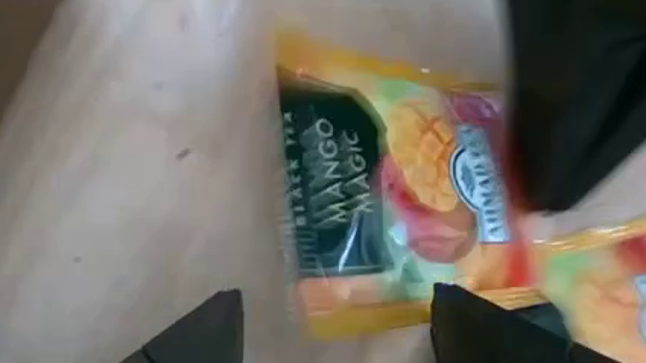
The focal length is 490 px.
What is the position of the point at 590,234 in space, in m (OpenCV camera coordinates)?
(0.076, 0.015, 0.144)

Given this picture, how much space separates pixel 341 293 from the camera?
0.396ft

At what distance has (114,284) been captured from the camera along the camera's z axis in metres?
0.108

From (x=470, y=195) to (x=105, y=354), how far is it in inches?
3.92

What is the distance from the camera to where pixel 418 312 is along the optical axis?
0.124 m

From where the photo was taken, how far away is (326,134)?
0.130m

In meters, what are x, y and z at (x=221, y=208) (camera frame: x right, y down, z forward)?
(-0.025, 0.007, 0.120)

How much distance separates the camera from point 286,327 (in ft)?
0.379

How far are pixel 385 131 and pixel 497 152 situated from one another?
0.034 metres

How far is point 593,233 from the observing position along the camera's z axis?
144 mm

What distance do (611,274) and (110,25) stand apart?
15.1 centimetres

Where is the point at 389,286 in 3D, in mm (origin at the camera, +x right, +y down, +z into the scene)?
(17, 26, 124)

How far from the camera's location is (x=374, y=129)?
133 mm

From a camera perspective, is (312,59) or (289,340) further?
(312,59)

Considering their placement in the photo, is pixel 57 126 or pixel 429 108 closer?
pixel 57 126

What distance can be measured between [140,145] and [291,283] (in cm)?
5.0

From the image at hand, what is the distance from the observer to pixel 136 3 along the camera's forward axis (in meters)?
0.129

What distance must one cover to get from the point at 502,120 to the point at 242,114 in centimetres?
7.4

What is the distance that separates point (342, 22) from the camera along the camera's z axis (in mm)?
143

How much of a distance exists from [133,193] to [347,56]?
69 millimetres

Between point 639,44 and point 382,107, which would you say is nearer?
point 639,44
